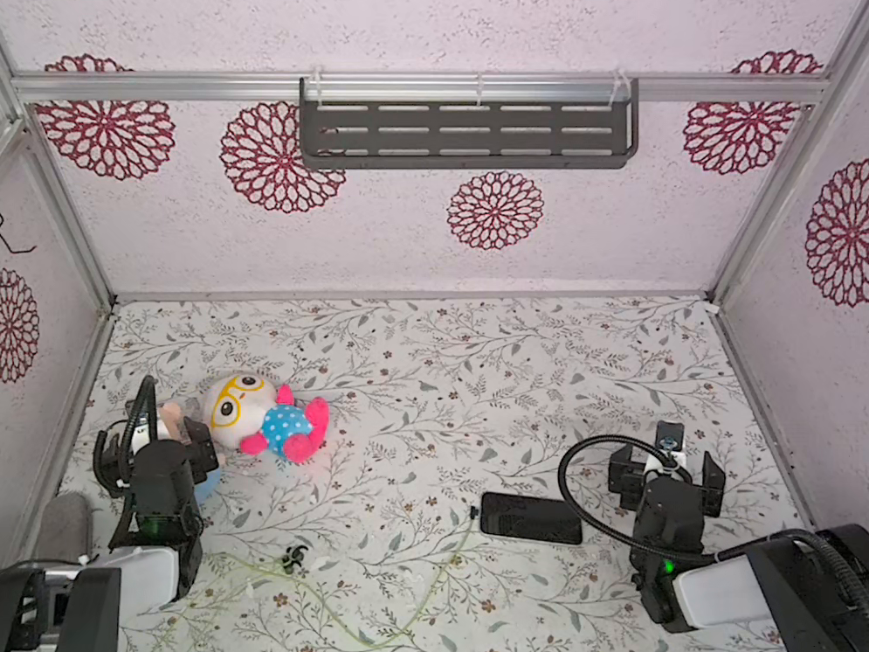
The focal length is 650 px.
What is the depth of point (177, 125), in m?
1.010
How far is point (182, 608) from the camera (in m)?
0.871
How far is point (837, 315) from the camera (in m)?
0.974
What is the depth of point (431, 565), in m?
0.907
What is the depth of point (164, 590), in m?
0.643
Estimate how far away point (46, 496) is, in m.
1.005
